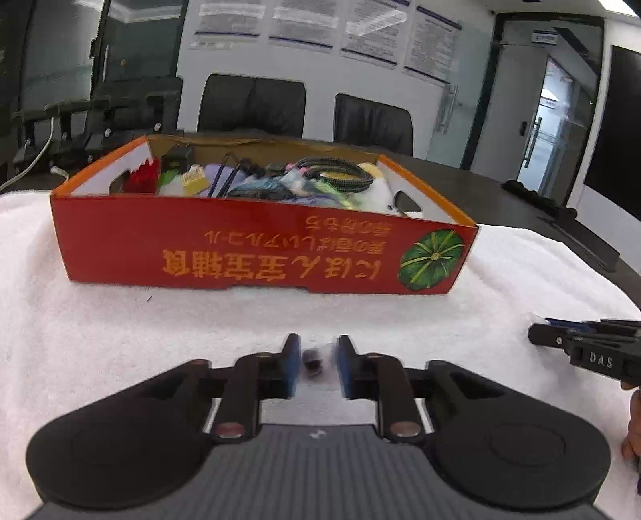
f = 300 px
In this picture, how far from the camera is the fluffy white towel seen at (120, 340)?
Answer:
148 millimeters
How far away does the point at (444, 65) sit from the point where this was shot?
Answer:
2426 millimeters
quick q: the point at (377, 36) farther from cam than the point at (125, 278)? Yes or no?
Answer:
yes
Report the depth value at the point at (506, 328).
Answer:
228 millimeters
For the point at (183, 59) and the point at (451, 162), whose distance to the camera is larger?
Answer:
the point at (451, 162)
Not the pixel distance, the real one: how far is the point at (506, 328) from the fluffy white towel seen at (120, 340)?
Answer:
298 millimeters
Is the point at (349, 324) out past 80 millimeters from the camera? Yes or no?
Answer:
yes
